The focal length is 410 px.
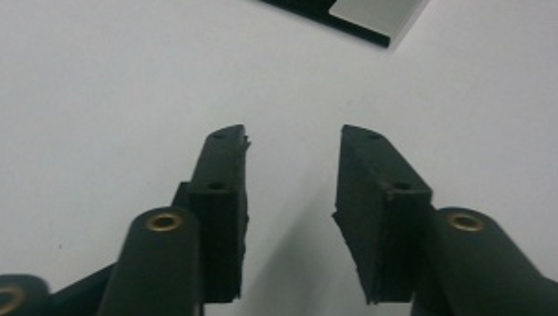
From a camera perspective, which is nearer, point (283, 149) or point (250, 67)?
point (283, 149)

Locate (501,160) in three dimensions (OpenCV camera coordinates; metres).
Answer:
(0.075, 0.001, 0.137)

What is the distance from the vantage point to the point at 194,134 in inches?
5.85

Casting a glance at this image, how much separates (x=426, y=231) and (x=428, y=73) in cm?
9.9

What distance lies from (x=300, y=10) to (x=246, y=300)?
12.7 centimetres

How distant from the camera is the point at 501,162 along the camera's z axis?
0.137 meters

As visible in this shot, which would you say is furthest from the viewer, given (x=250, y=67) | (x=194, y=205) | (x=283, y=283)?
(x=250, y=67)

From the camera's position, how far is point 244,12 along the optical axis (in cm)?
18.5

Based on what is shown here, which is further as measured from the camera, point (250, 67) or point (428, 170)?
point (250, 67)

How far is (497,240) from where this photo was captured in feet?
0.233

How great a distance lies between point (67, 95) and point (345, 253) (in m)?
0.125

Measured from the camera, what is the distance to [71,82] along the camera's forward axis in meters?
0.166

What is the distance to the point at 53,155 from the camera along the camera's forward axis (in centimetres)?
14.6

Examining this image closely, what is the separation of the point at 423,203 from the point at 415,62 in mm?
100

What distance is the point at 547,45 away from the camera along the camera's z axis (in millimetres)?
166

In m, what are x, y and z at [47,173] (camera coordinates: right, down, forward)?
(-0.083, 0.006, 0.142)

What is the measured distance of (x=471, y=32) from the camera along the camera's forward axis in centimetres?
17.1

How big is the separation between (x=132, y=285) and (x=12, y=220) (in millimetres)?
101

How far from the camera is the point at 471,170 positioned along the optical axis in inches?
5.35

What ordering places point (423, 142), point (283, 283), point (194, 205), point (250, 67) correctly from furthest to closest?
point (250, 67) > point (423, 142) > point (283, 283) > point (194, 205)

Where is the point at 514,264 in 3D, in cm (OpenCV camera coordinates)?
(3.8, 1.7, 6.5)

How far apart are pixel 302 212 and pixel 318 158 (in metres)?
0.021

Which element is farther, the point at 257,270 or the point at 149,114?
the point at 149,114
